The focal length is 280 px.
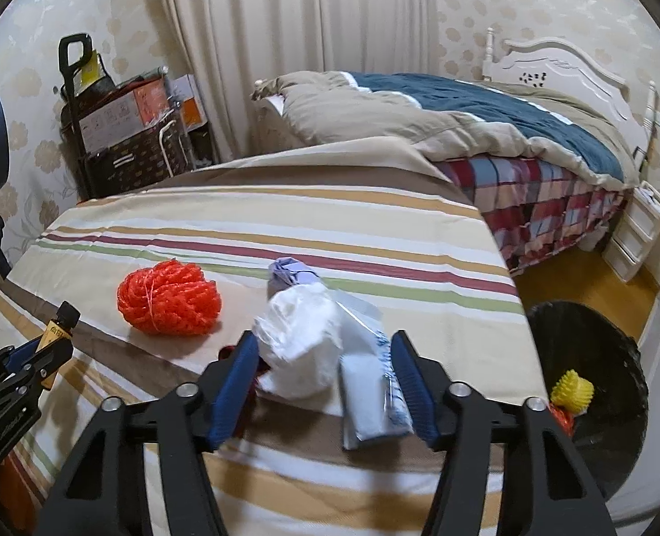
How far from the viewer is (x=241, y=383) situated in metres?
0.086

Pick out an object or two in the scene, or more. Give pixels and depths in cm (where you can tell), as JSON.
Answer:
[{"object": "round black-lined trash bin", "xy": [592, 373]}, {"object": "striped cloth-covered desk", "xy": [280, 230], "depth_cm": 26.4}, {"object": "yellow foam fruit net", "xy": [572, 384]}, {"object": "crumpled white plastic bag", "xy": [300, 348], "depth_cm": 11.0}]

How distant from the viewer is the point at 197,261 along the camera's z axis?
239mm

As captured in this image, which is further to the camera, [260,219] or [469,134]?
[469,134]

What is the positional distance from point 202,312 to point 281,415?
0.085 meters

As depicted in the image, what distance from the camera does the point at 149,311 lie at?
0.510 ft

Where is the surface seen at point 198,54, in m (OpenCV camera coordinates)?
(-0.838, -1.377, 1.207)

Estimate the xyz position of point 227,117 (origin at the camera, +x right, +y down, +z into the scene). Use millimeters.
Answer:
(-703, -1043, 1607)

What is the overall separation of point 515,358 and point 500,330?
25mm

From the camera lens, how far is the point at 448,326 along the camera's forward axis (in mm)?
175

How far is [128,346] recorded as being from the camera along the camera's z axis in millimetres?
170

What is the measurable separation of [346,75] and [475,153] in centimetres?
76.1

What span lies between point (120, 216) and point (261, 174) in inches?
9.00

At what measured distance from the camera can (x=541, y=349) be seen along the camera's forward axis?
272mm

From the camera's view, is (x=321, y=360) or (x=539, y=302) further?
(x=539, y=302)

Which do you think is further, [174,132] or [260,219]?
[174,132]

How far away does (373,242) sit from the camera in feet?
0.796

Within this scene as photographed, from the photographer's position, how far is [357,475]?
0.113m
